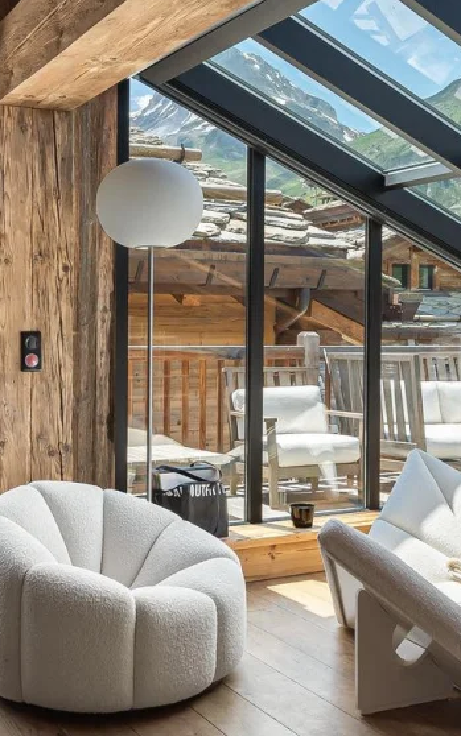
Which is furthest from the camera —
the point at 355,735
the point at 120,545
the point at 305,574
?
the point at 305,574

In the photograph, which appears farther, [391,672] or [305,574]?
[305,574]

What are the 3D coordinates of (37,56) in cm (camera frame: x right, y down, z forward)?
(-72, -116, 341)

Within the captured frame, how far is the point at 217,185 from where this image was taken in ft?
15.4

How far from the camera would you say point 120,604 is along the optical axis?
9.34ft

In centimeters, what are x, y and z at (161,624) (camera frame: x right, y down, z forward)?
(-21, 80, 291)

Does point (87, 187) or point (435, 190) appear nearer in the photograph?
point (87, 187)

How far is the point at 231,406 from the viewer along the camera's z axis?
480cm

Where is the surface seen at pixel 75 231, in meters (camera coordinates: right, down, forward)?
(-0.69, -0.61, 4.12)

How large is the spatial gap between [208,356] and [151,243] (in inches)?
42.4

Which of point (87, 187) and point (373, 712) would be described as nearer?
point (373, 712)

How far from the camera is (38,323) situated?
4023 mm

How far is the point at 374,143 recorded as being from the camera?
4.73 metres

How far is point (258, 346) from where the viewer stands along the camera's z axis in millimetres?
4823

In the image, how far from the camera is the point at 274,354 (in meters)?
4.88

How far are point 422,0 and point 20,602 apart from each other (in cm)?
253

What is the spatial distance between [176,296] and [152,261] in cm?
49

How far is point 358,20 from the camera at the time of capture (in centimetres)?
385

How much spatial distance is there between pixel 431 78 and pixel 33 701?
9.85 feet

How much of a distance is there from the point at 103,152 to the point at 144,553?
1.84m

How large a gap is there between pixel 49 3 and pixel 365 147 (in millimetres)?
2033

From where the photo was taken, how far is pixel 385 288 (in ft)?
17.2

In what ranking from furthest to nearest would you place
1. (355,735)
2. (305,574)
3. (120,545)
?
(305,574), (120,545), (355,735)
